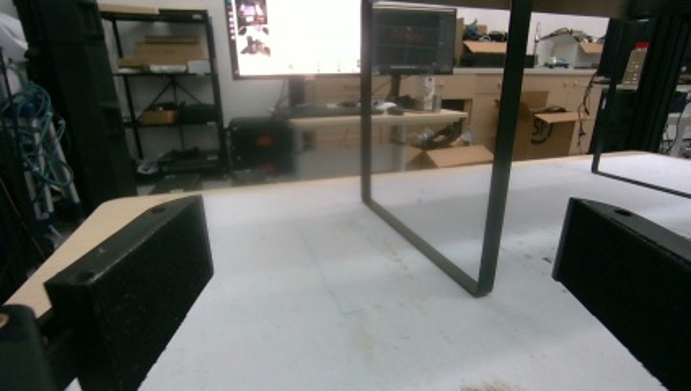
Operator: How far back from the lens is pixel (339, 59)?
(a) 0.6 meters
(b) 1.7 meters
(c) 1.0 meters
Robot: b
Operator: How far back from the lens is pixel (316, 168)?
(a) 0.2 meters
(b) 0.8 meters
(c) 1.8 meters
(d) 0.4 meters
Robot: c
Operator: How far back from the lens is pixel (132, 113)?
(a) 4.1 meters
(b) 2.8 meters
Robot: b
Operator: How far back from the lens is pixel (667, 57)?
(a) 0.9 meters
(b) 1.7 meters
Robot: a
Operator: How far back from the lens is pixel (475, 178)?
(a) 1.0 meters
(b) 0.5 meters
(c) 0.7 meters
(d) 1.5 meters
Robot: b
